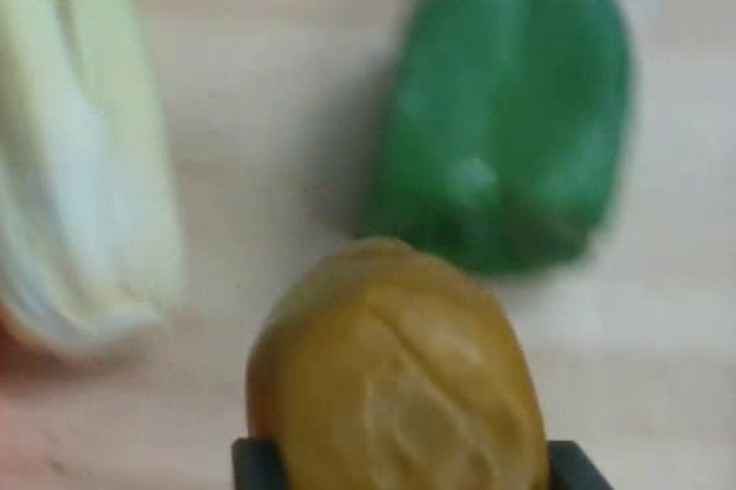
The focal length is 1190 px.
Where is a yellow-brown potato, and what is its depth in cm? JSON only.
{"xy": [406, 445], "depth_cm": 16.6}
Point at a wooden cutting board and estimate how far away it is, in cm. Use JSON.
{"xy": [701, 408], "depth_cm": 32.3}
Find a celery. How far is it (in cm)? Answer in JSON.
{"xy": [54, 150], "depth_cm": 31.0}
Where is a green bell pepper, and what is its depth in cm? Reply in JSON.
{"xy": [504, 111], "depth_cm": 29.0}
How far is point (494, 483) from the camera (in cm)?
16.4
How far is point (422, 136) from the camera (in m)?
0.29
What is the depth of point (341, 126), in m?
0.35
